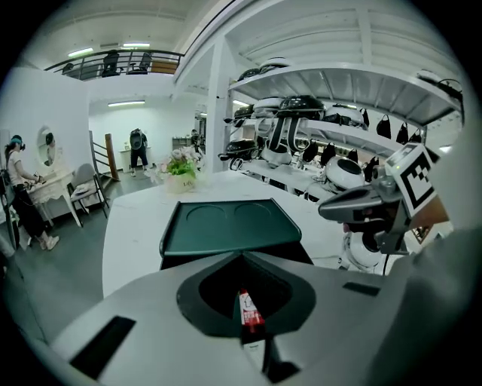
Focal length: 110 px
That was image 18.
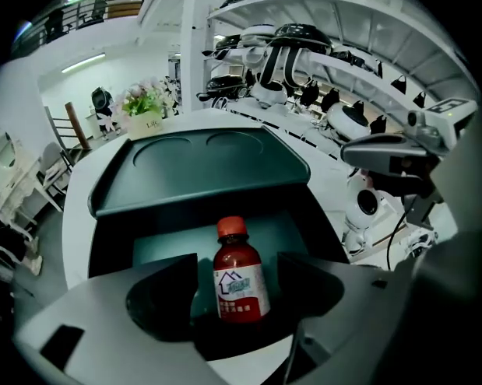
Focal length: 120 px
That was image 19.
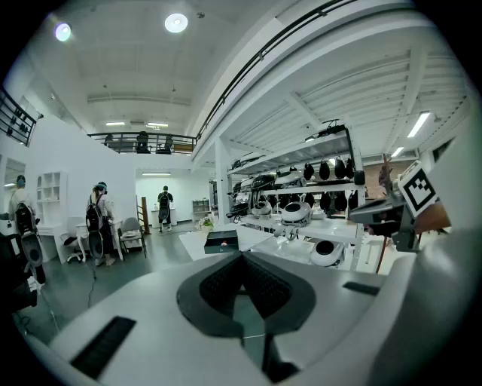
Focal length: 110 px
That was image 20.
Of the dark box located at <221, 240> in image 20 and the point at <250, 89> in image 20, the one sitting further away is the point at <250, 89> in image 20.
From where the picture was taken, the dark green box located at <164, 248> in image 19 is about 12.0cm away.
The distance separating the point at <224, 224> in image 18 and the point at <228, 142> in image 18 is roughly 132.2cm.
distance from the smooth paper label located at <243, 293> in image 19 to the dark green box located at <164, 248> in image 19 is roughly 10.7cm
